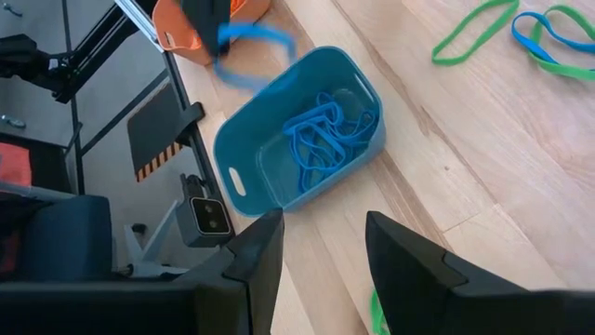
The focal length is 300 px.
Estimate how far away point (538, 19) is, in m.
0.236
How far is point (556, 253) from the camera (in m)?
0.204
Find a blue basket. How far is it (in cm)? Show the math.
Pixel: (297, 130)
Endpoints: (262, 89), (330, 184)
Size in the image = sqrt((330 - 262)**2 + (184 - 89)**2) = 117 px
Actual size ~ 10.9 cm
Distance from the camera = focal length * actual size / size in the image = 300 * 10.9 / 117 = 27.9 cm
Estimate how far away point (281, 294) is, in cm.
29.4
